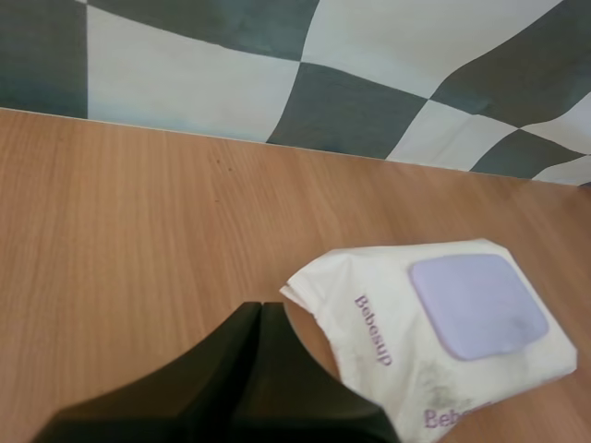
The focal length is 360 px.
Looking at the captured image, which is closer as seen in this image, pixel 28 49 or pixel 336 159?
pixel 28 49

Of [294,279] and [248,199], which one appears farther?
[248,199]

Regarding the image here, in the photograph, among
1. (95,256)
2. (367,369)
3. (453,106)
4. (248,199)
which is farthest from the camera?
(453,106)

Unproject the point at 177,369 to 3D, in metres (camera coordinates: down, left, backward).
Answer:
(0.031, 0.026, -0.074)

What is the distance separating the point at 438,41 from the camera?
0.992ft

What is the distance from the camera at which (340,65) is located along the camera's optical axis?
308mm

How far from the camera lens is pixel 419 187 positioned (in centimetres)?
42.8

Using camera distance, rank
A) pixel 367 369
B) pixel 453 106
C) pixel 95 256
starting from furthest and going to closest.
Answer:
pixel 453 106 > pixel 95 256 > pixel 367 369

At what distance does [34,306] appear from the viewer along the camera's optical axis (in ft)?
0.655

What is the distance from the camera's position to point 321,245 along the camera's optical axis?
0.313 meters

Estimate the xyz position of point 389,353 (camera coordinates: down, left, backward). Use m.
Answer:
(0.075, -0.049, -0.203)

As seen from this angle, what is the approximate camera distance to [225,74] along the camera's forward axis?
0.284 metres

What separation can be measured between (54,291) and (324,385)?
0.205m

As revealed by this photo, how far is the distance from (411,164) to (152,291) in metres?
0.338

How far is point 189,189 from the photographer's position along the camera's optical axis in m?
0.287

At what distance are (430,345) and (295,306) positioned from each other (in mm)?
99

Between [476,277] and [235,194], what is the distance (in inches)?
7.77

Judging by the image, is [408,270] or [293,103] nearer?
[408,270]

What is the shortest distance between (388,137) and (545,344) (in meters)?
0.246

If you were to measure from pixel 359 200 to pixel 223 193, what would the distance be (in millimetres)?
142

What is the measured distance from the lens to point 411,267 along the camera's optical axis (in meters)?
0.235

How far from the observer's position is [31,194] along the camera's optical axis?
0.767ft

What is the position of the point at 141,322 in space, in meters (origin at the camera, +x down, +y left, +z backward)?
(0.062, 0.098, -0.218)
